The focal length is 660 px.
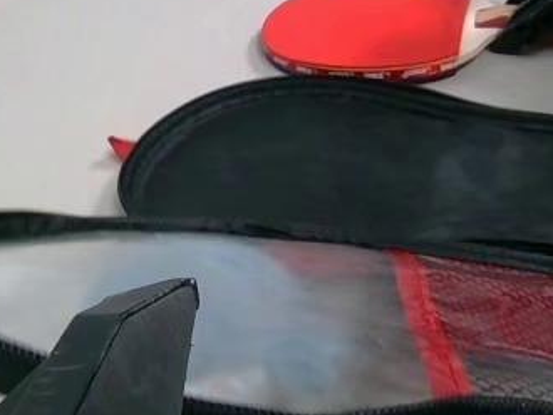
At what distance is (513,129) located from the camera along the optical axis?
1.113 ft

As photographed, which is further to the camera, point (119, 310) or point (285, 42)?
point (285, 42)

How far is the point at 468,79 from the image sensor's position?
0.399m

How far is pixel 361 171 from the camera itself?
33.3 centimetres

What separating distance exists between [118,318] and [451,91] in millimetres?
344

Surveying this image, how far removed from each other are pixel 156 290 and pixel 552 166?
0.876 ft

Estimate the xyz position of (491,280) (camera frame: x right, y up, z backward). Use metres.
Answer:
(0.084, -0.029, -0.250)

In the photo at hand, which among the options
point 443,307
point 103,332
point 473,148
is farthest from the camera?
point 473,148

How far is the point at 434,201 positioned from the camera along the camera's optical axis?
0.309m

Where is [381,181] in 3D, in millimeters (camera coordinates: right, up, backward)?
(52, 13, -325)

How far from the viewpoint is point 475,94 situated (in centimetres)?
38.6

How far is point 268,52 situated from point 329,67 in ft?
0.171

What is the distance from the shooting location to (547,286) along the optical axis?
246 mm

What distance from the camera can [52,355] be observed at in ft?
0.251

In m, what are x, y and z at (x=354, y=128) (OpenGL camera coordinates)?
(0.043, 0.044, -0.360)

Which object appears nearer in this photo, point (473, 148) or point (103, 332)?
point (103, 332)

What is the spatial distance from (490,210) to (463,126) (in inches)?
2.68

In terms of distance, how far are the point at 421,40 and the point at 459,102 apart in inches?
3.18

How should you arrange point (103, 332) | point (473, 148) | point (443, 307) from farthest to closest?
1. point (473, 148)
2. point (443, 307)
3. point (103, 332)

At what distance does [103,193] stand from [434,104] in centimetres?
18.6

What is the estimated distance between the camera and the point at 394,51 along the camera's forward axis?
1.356 ft

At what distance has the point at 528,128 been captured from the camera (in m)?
0.338

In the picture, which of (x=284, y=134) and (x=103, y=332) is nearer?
(x=103, y=332)
